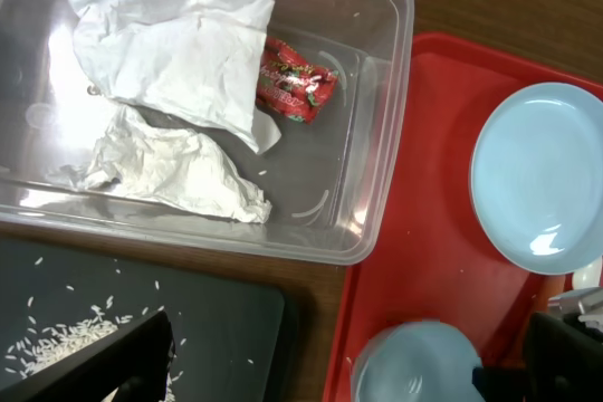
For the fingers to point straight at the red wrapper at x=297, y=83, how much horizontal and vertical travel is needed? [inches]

1.7 inches to the left / 1.1 inches up

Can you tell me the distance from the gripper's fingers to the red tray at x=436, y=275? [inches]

10.4 inches

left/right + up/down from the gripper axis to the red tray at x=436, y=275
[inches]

3.2 inches to the right / 5.6 inches down

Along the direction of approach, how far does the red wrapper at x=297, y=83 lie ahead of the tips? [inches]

9.4 inches

